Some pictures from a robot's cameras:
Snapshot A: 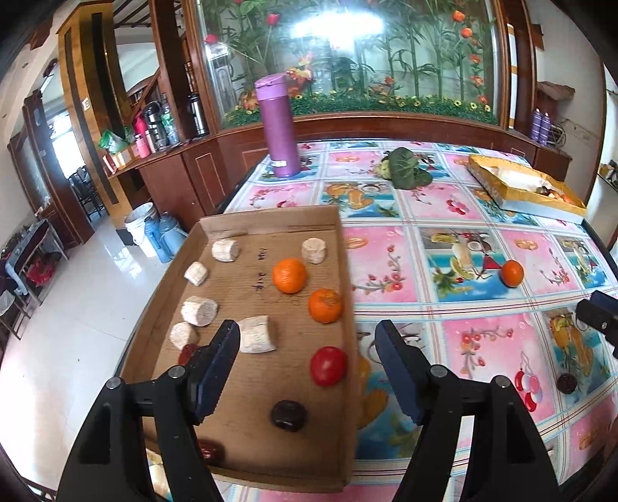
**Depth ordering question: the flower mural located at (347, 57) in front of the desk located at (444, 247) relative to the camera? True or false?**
false

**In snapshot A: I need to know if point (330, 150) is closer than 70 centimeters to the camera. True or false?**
true

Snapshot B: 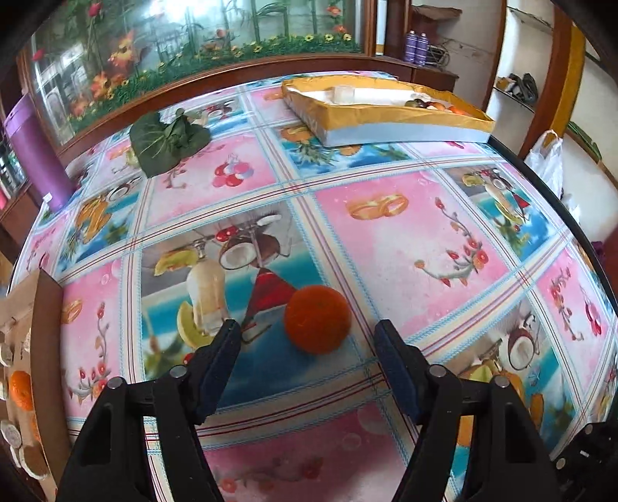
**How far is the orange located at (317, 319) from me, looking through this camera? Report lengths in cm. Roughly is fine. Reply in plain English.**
The camera depth at the orange located at (317, 319) is 10 centimeters.

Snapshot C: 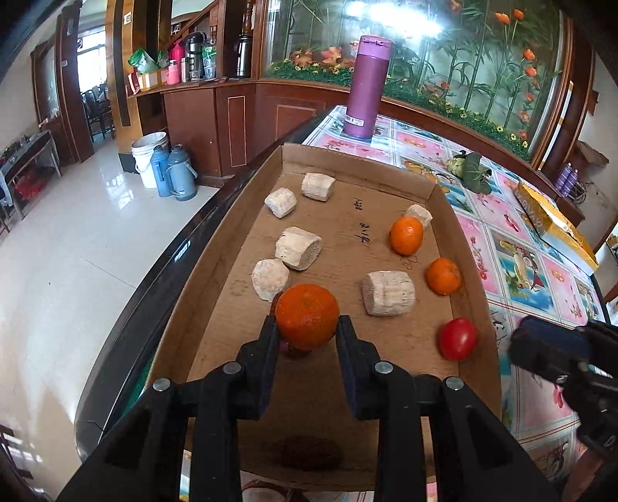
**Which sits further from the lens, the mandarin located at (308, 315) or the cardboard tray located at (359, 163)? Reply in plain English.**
Of the cardboard tray located at (359, 163) and the mandarin located at (308, 315), the more distant from the viewpoint is the cardboard tray.

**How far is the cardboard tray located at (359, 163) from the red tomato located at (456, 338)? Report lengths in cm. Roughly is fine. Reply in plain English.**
In the real scene, the cardboard tray located at (359, 163) and the red tomato located at (456, 338) are separated by 22 centimeters, point to point.

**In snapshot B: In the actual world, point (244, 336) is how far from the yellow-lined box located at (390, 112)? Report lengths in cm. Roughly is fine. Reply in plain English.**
The actual distance between point (244, 336) and the yellow-lined box located at (390, 112) is close to 23 centimeters.

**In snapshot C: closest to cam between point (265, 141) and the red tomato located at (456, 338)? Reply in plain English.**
In the comparison between point (265, 141) and the red tomato located at (456, 338), the closer to the camera is the red tomato located at (456, 338).

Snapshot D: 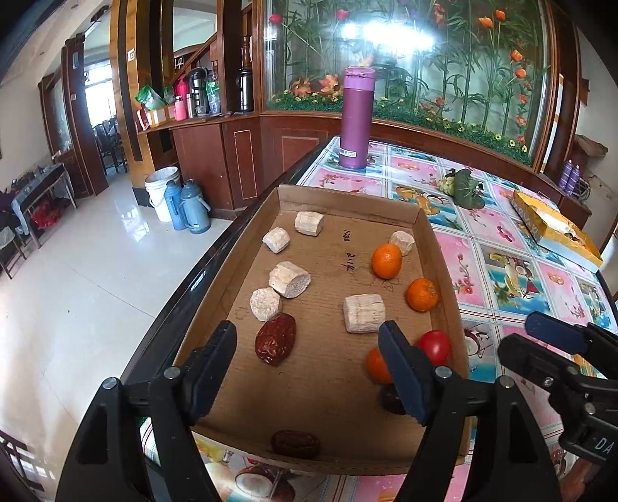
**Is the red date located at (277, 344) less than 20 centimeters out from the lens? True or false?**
true

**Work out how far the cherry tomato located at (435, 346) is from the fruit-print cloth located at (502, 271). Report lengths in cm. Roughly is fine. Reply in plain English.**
In the real scene, the cherry tomato located at (435, 346) and the fruit-print cloth located at (502, 271) are separated by 21 centimeters, point to point.

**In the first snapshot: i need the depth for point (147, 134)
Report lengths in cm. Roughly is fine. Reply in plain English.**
The estimated depth of point (147, 134) from the camera is 121 centimeters.

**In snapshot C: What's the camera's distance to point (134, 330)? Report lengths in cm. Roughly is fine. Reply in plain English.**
The range from the camera to point (134, 330) is 14 centimeters.

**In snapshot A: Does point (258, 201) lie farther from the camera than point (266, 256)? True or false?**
true

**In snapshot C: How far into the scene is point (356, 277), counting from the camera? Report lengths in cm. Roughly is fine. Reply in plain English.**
Point (356, 277) has a depth from the camera of 19 centimeters.

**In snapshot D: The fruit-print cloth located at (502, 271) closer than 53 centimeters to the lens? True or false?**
true

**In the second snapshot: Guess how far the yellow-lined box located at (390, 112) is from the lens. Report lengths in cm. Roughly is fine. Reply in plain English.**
The distance between the lens and the yellow-lined box located at (390, 112) is 19 centimeters.

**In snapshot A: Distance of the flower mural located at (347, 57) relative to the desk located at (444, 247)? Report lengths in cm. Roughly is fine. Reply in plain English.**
From the desk located at (444, 247) to the flower mural located at (347, 57) it is 126 centimeters.

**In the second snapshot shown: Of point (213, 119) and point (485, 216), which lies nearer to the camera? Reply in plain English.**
Of point (213, 119) and point (485, 216), the shallower in depth is point (485, 216).

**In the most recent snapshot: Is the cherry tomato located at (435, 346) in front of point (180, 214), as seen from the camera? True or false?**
true

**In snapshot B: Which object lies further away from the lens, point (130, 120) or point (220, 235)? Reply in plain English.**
Of point (130, 120) and point (220, 235), the camera is farther from point (130, 120).

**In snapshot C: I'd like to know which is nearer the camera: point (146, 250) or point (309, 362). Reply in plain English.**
Depth-wise, of point (146, 250) and point (309, 362), the nearer is point (309, 362).

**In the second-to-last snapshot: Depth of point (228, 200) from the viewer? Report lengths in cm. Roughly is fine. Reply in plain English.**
The depth of point (228, 200) is 25 centimeters.

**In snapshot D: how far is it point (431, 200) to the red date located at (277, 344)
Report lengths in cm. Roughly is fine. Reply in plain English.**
The real-world distance between point (431, 200) and the red date located at (277, 344) is approximately 38 centimeters.

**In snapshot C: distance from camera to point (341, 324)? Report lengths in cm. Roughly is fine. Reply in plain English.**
The photo places point (341, 324) at a depth of 11 centimeters.

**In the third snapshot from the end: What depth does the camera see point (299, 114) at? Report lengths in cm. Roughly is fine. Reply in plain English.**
The z-distance from the camera to point (299, 114) is 26 centimeters.

